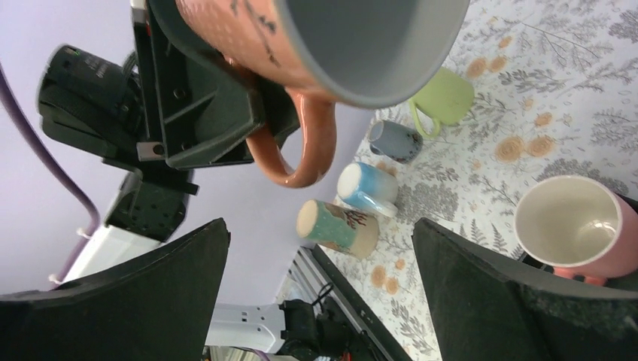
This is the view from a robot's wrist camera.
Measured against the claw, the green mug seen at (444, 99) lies right.
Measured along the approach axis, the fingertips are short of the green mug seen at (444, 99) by 358 millimetres.
